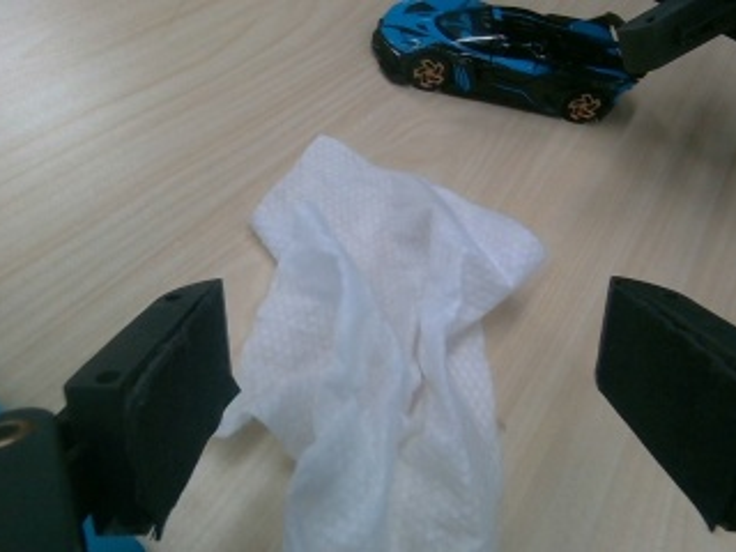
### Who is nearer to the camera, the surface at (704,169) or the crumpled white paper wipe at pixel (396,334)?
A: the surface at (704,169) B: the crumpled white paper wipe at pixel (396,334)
B

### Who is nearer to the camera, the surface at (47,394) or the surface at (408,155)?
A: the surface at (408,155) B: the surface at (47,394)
B

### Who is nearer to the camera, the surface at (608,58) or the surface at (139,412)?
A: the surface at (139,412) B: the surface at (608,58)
A

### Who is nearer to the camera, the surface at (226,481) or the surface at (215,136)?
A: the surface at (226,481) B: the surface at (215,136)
A

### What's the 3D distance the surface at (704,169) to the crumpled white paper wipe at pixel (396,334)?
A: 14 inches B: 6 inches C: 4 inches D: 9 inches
D

